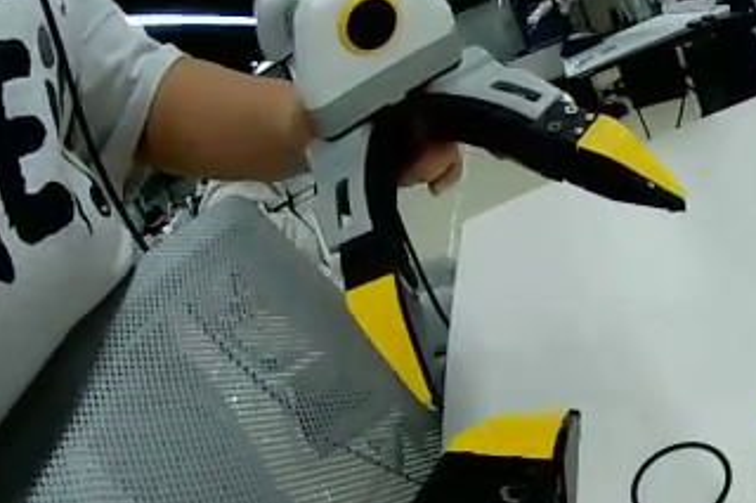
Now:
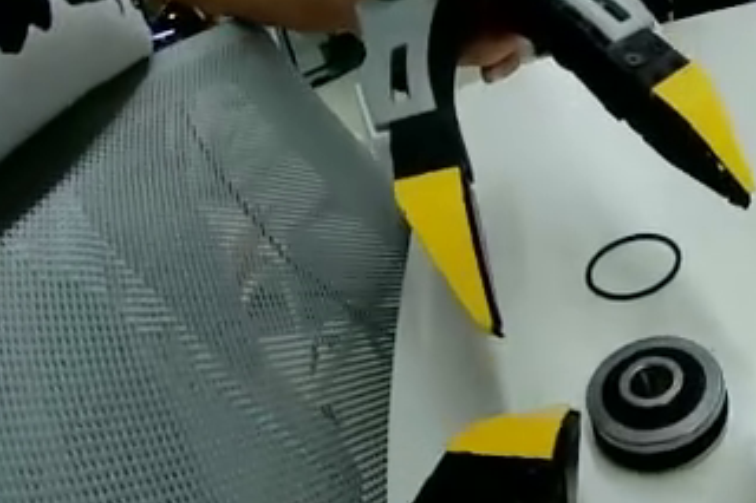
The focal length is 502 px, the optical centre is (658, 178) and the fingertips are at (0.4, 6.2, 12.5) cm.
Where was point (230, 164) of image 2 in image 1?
[252, 356]
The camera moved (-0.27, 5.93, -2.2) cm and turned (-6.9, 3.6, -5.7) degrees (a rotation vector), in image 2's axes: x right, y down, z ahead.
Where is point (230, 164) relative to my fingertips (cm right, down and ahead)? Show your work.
Match in image 1: (252, 356)
Lens distortion: too large to triangulate
Depth by eye ≈ 18.6 cm
Right of the camera ≈ -21.8 cm
Down from the camera ≈ -0.7 cm
Offset = (right, down, depth) - fingertips = (-21.8, -0.7, 18.6) - (0.4, 6.2, 12.5) = (-22.2, -6.9, 6.1) cm
Is that point where the fingertips would close? no
